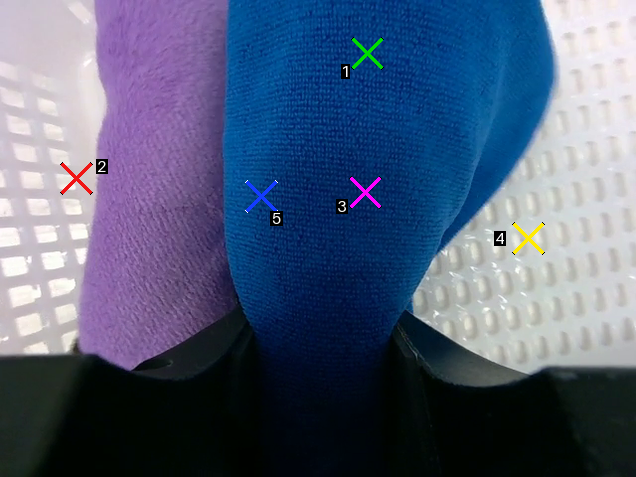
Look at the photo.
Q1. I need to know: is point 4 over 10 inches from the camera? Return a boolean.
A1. False

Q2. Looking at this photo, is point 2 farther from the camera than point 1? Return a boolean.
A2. True

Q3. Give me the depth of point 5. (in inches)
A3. Approx. 3.4 inches

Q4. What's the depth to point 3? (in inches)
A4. Approx. 3.3 inches

